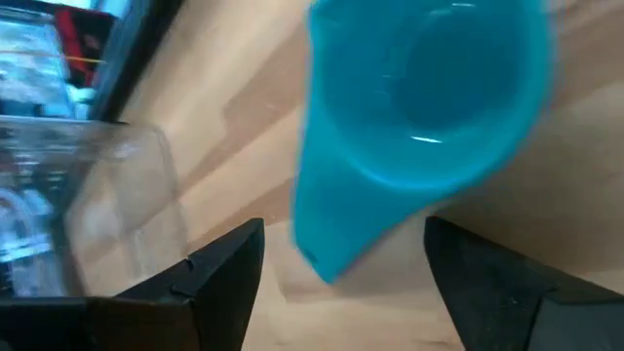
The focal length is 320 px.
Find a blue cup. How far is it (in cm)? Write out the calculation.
Position in the image: (432, 67)
Endpoints: (304, 141), (520, 141)
Size in the image = 520 - 304 = 216 px
Physical size ≈ 6.3 cm
Depth = focal length · physical size / size in the image = 320 · 6.3 / 216 = 9.3 cm
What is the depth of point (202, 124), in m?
0.198
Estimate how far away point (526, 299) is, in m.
0.061
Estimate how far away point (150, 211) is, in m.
0.276
